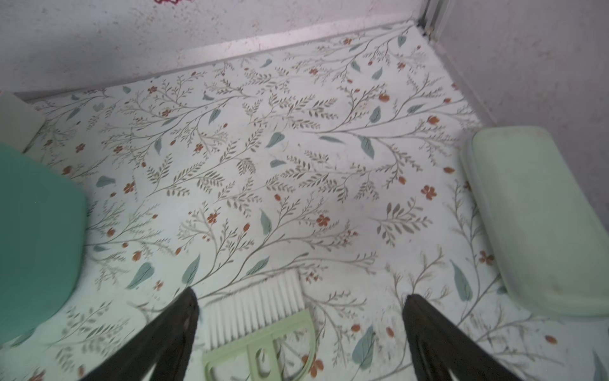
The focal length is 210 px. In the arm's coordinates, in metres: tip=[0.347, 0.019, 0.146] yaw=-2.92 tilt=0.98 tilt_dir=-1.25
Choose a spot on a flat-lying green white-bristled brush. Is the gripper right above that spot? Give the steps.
Flat-lying green white-bristled brush: at (261, 312)
Spot straight below the gripper: (319, 309)
Offset right in the image ≈ -0.059 m
Offset up in the image ≈ -0.003 m
Image right, in the arm's axes = (cos(yaw), sin(yaw)) = (cos(-2.92), sin(-2.92)) = (-0.976, -0.220)
Image up, in the arm's axes = (-sin(yaw), cos(yaw)) = (0.220, -0.976)
Move = offset right × image right + offset up × image up = -0.059 × (-0.976, -0.220) + (-0.003) × (0.220, -0.976) = (0.057, 0.016) m
Goal = tip + move = (0.347, 0.019) + (0.057, 0.016) = (0.404, 0.035) m
Length of the move = √(0.057² + 0.016²) = 0.059 m
Lined up (within 0.02 m)? 0.059 ≥ 0.02, so no
